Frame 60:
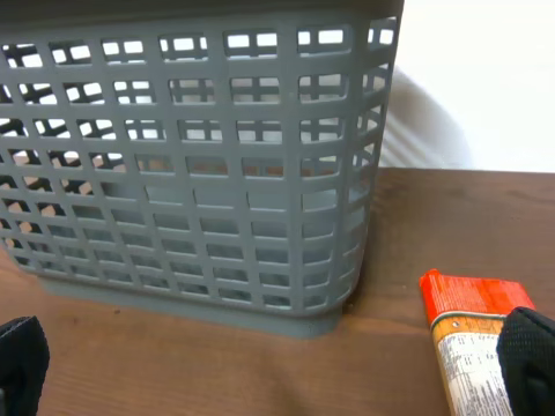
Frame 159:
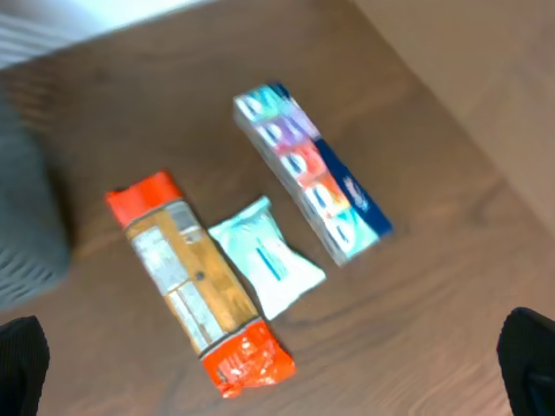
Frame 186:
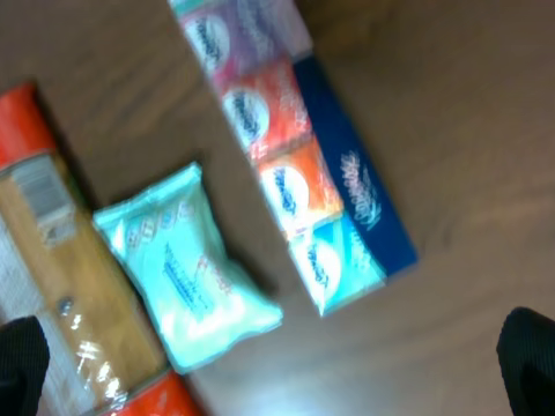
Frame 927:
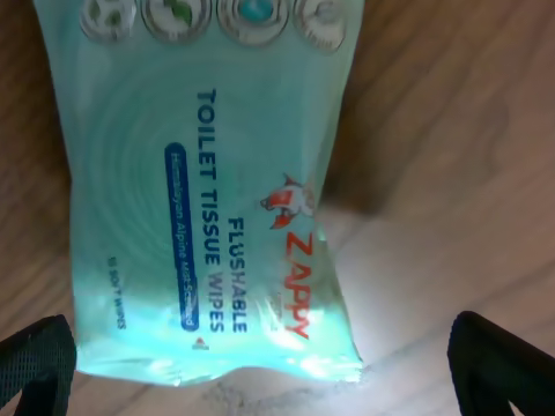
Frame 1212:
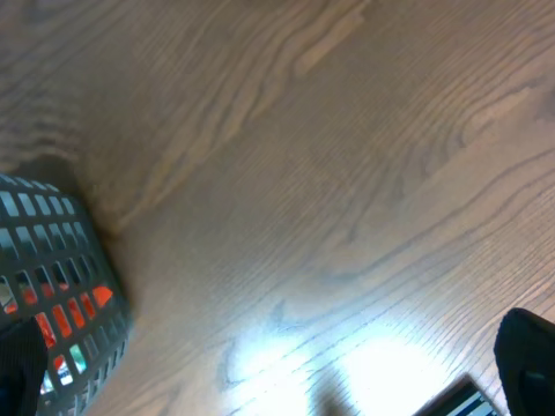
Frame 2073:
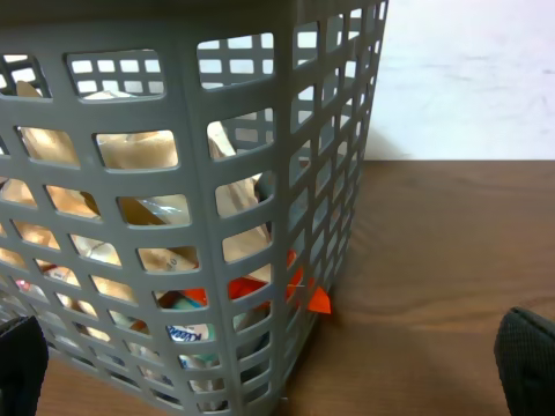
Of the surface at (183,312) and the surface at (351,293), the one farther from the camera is the surface at (351,293).
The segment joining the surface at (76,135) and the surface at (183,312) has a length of 0.08 metres.
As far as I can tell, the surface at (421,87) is 0.54 metres from the camera.
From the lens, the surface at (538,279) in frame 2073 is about 0.35 metres away.
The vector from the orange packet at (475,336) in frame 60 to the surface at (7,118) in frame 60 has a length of 0.35 metres.
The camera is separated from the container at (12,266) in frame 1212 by 0.27 metres.
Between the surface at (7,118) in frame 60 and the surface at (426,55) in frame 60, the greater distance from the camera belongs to the surface at (426,55) in frame 60.
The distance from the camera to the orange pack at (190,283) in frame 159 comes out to 0.44 metres.
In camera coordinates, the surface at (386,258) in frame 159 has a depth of 0.50 metres.
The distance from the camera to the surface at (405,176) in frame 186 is 0.30 metres.
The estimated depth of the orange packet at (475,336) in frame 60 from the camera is 0.26 metres.
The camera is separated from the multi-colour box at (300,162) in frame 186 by 0.23 metres.
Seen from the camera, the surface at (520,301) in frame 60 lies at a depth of 0.30 metres.
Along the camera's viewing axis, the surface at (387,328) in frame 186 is 0.30 metres out.
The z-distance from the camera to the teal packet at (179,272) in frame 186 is 0.26 metres.
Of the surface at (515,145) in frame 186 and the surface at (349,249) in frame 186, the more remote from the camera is the surface at (515,145) in frame 186.
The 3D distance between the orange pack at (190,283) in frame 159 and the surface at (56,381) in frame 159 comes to 0.19 metres.
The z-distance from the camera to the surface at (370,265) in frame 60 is 0.40 metres.
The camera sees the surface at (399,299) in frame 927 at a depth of 0.14 metres.
